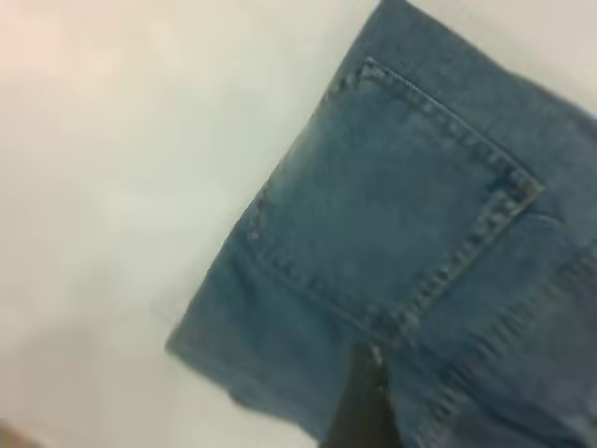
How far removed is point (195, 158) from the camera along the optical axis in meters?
0.328

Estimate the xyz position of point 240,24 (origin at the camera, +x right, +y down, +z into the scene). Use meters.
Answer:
(-0.030, -0.114, 0.319)

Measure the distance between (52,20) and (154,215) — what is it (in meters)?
0.130

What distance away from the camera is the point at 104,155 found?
13.47 inches

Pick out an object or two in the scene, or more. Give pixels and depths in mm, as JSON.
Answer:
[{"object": "pocket", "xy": [410, 214], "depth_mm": 309}]

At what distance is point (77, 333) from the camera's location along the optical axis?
35.3cm

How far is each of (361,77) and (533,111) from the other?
0.298 ft

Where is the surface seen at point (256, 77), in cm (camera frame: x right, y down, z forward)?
(-2.1, -8.6, 32.1)

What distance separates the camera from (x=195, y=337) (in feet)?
1.097

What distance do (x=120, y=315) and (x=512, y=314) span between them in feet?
0.740

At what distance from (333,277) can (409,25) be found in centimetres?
14.2

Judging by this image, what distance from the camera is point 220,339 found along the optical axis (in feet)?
1.088

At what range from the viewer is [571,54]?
29.3cm

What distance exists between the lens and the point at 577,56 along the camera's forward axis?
29.2 centimetres

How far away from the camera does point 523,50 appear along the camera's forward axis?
29.6cm
